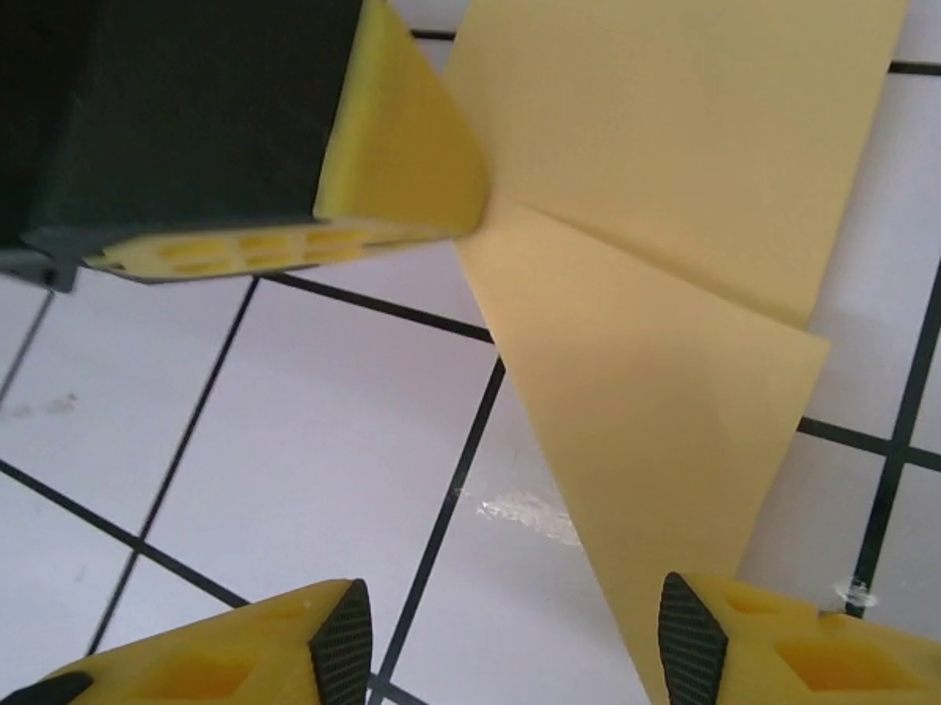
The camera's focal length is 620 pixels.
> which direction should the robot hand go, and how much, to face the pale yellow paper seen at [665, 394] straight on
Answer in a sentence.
The move is 36 millimetres right and 4 millimetres up.
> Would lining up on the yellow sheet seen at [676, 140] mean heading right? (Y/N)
Y
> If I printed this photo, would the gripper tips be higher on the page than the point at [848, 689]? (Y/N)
Y.
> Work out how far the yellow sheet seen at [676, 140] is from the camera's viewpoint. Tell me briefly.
Looks like 170 millimetres.
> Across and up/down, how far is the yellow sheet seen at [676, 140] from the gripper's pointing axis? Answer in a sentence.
The alignment correction needed for the yellow sheet seen at [676, 140] in the gripper frame is 45 millimetres right and 56 millimetres up.
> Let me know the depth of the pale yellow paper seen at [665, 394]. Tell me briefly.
147 millimetres from the camera.
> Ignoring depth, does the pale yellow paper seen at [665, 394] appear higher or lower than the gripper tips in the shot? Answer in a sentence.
The pale yellow paper seen at [665, 394] is higher in the shot.
